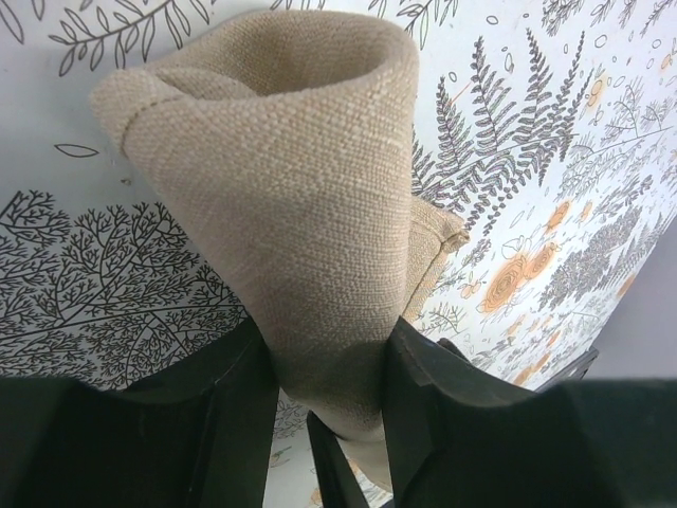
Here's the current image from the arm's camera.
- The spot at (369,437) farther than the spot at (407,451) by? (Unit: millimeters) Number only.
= 63
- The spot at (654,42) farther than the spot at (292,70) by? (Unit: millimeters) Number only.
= 124
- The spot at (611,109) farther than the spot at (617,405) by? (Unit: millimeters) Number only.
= 203
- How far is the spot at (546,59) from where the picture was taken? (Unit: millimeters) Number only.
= 172
